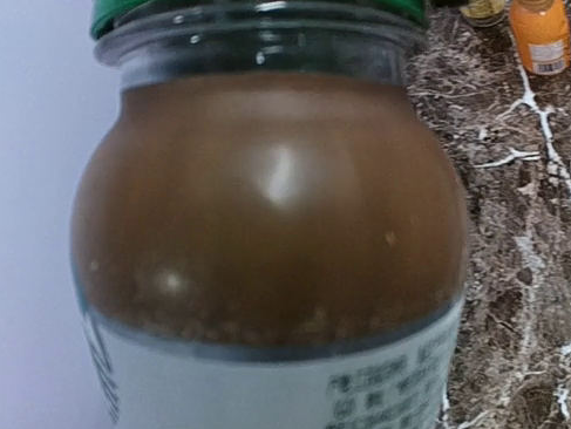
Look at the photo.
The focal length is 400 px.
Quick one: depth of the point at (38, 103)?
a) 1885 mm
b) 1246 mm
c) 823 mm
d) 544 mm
d
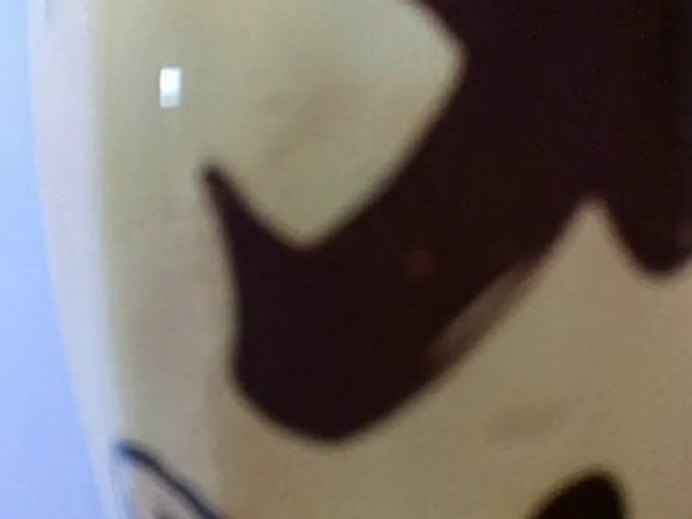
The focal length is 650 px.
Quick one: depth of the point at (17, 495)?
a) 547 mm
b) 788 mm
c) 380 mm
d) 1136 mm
a
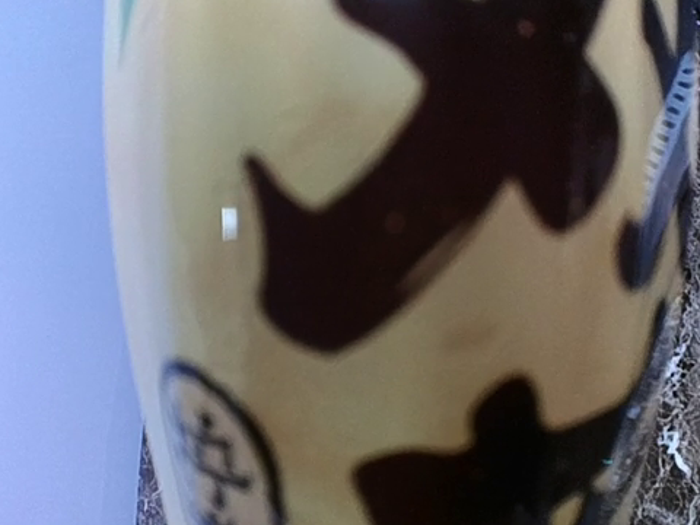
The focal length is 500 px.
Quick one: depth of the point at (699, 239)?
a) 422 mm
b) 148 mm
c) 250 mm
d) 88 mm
c
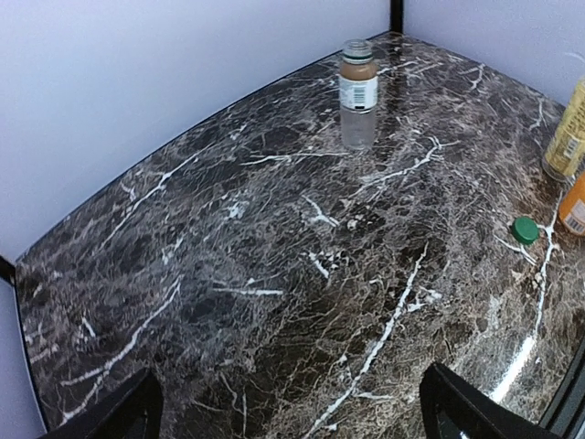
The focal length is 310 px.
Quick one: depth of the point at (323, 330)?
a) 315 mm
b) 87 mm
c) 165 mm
a
